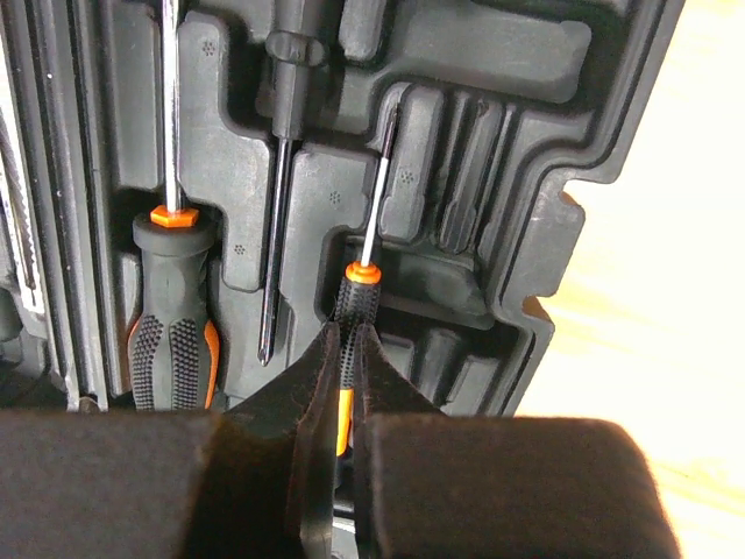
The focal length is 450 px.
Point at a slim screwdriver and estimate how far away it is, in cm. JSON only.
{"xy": [357, 299], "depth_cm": 14.1}
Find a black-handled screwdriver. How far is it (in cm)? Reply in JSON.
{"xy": [306, 23], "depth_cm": 11.3}
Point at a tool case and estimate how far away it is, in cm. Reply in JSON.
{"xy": [520, 96], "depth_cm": 12.1}
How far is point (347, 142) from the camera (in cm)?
12.6
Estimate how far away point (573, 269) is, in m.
0.15
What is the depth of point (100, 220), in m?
0.14
